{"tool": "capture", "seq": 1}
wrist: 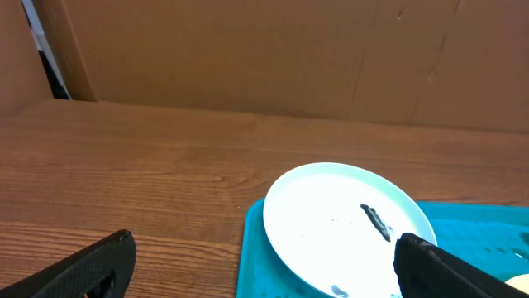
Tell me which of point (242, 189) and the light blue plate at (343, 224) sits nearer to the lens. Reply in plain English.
Point (242, 189) and the light blue plate at (343, 224) differ in depth, and the closer of them is the light blue plate at (343, 224).
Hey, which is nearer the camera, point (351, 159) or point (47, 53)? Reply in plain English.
Of point (351, 159) and point (47, 53), nearest the camera position is point (351, 159).
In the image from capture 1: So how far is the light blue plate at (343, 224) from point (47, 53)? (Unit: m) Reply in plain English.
From the light blue plate at (343, 224) to point (47, 53) it is 0.746 meters.
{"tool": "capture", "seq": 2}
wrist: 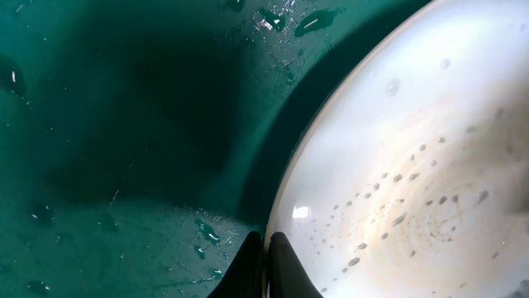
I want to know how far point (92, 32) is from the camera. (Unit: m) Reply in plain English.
The distance between the lens and point (92, 32) is 0.076 meters.
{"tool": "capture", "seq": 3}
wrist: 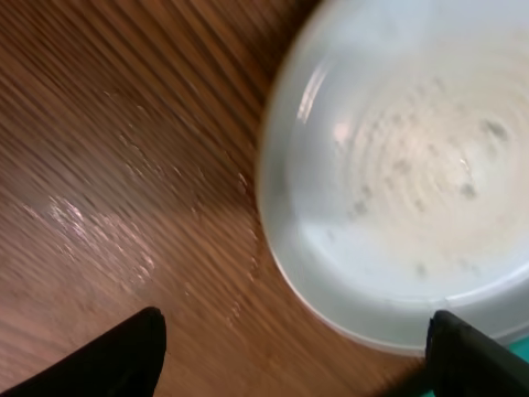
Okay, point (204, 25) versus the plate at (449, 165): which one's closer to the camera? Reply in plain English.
Of point (204, 25) and the plate at (449, 165), the lower depth value goes to point (204, 25).
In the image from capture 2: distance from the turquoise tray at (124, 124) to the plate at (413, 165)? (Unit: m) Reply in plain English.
The turquoise tray at (124, 124) and the plate at (413, 165) are 0.108 meters apart.
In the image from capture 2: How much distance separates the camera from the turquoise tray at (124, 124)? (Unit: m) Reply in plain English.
The distance from the camera to the turquoise tray at (124, 124) is 0.086 meters.
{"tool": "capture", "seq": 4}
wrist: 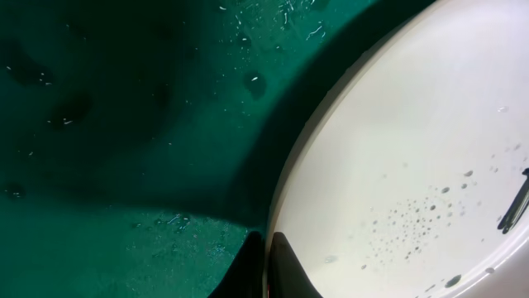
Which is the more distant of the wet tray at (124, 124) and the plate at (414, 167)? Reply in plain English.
Ranking the wet tray at (124, 124) and the plate at (414, 167) by depth, the farther comes out as the plate.
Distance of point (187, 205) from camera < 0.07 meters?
No.
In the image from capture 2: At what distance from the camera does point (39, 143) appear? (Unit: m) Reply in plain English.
Point (39, 143) has a depth from the camera of 0.083 meters.
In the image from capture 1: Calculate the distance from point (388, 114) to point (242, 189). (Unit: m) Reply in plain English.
Between point (388, 114) and point (242, 189), the distance is 0.407 meters.
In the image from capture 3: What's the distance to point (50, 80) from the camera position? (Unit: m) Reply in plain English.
The distance between the lens and point (50, 80) is 0.138 meters.
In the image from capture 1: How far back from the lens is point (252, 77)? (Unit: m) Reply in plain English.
Relative to the camera, point (252, 77) sits at a depth of 0.588 meters.
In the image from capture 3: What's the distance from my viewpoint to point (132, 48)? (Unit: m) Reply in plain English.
The estimated depth of point (132, 48) from the camera is 0.136 meters.
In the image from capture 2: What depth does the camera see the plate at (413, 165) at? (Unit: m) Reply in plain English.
From where the picture was taken, the plate at (413, 165) is about 0.107 meters away.
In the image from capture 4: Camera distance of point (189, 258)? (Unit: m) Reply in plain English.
Point (189, 258) lies at roughly 0.105 meters from the camera.
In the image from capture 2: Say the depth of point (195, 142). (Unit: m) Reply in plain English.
Looking through the camera, point (195, 142) is about 0.092 meters away.
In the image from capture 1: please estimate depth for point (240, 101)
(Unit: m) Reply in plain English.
From the lens, point (240, 101) is about 0.624 meters away.
